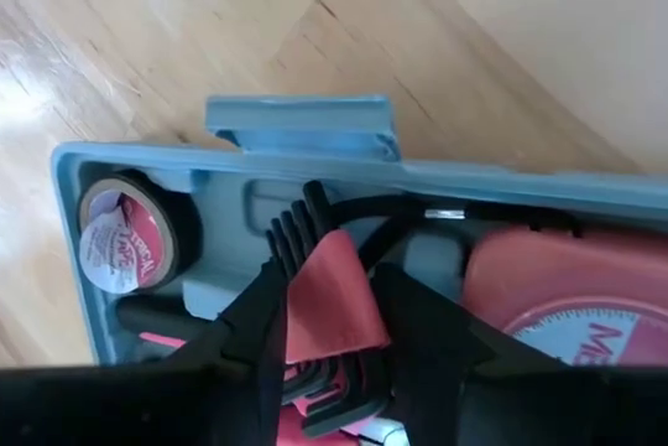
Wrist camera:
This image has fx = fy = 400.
Would a coin placed midway between the tape roll and the tape measure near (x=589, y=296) be on the left of the tape measure in the photo?
yes
If the image were mistakenly rotated a full 360 degrees, which side of centre would the tape roll land on, right or left?
left
From the camera's perspective, should a hand pushing the tape measure sideways away from the gripper start on its left or right side?
left
